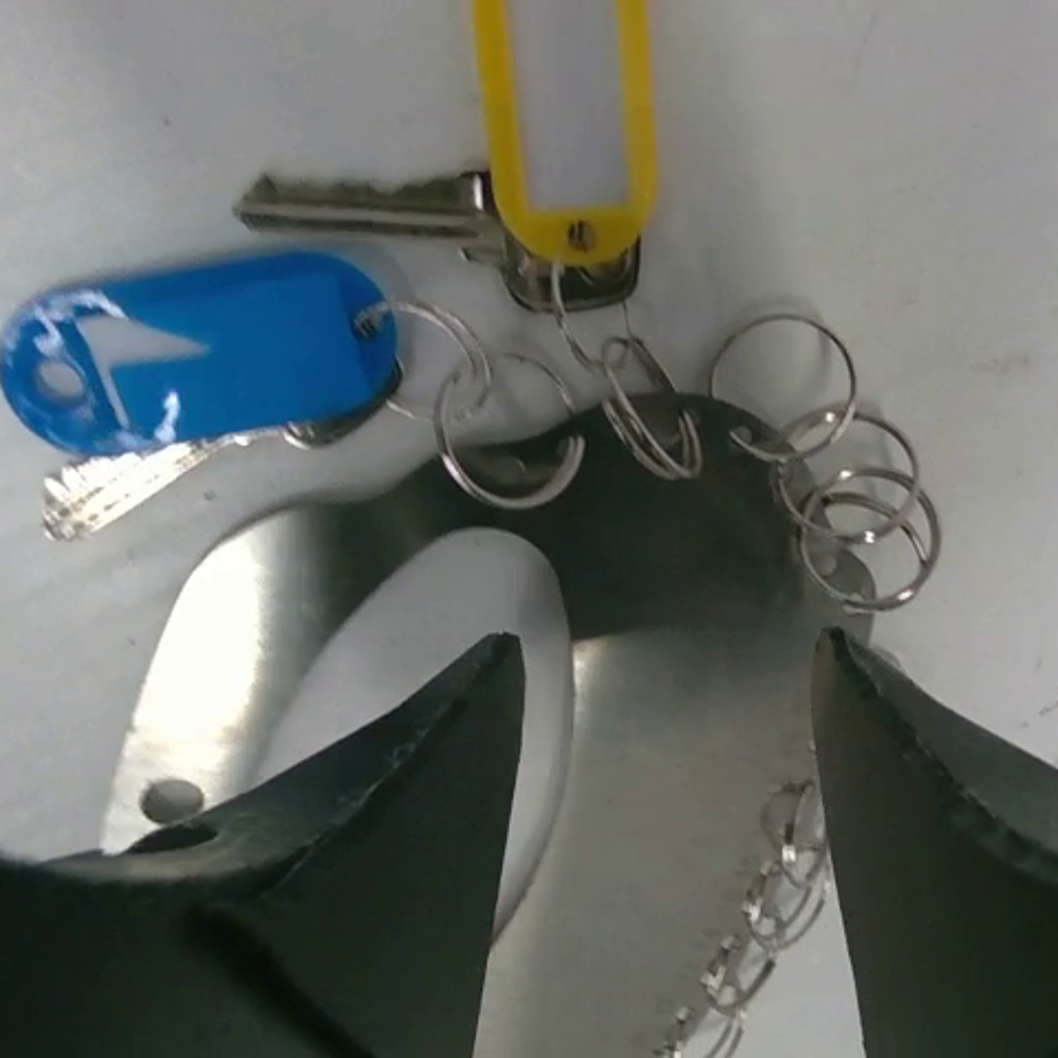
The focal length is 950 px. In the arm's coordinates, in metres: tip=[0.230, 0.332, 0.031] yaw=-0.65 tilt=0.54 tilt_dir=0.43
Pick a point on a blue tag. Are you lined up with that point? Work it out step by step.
Blue tag: at (228, 340)
Where the gripper would land: (641, 606)
Error right in the image: about -0.057 m
Error up in the image: about 0.051 m
Image right, in the arm's axes = (cos(yaw), sin(yaw)) = (cos(-0.65), sin(-0.65)) = (0.796, -0.605)
Image up, in the arm's axes = (-sin(yaw), cos(yaw)) = (0.605, 0.796)
Move = error right * image right + error up * image up = -0.057 * (0.796, -0.605) + 0.051 * (0.605, 0.796) = (-0.015, 0.075) m
Goal = tip + move = (0.230, 0.332) + (-0.015, 0.075) = (0.215, 0.407) m
Length of the move = sqrt((-0.015)^2 + 0.075^2) = 0.076 m
Lined up (within 0.02 m)? 0.076 >= 0.02, so no
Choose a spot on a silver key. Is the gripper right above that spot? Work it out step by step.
Silver key: at (298, 208)
Where the gripper would land: (641, 606)
Error right in the image: about -0.046 m
Error up in the image: about 0.067 m
Image right, in the arm's axes = (cos(yaw), sin(yaw)) = (cos(-0.65), sin(-0.65)) = (0.796, -0.605)
Image up, in the arm's axes = (-sin(yaw), cos(yaw)) = (0.605, 0.796)
Move = error right * image right + error up * image up = -0.046 * (0.796, -0.605) + 0.067 * (0.605, 0.796) = (0.004, 0.081) m
Goal = tip + move = (0.230, 0.332) + (0.004, 0.081) = (0.234, 0.413) m
Length of the move = sqrt(0.004^2 + 0.081^2) = 0.081 m
Lined up (within 0.02 m)? 0.081 >= 0.02, so no
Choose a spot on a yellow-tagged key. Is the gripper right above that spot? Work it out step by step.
Yellow-tagged key: at (565, 56)
Where the gripper would land: (641, 606)
Error right in the image: about -0.009 m
Error up in the image: about 0.085 m
Image right, in the arm's axes = (cos(yaw), sin(yaw)) = (cos(-0.65), sin(-0.65)) = (0.796, -0.605)
Image up, in the arm's axes = (-sin(yaw), cos(yaw)) = (0.605, 0.796)
Move = error right * image right + error up * image up = -0.009 * (0.796, -0.605) + 0.085 * (0.605, 0.796) = (0.044, 0.073) m
Goal = tip + move = (0.230, 0.332) + (0.044, 0.073) = (0.274, 0.405) m
Length of the move = sqrt(0.044^2 + 0.073^2) = 0.085 m
Lined up (within 0.02 m)? 0.085 >= 0.02, so no
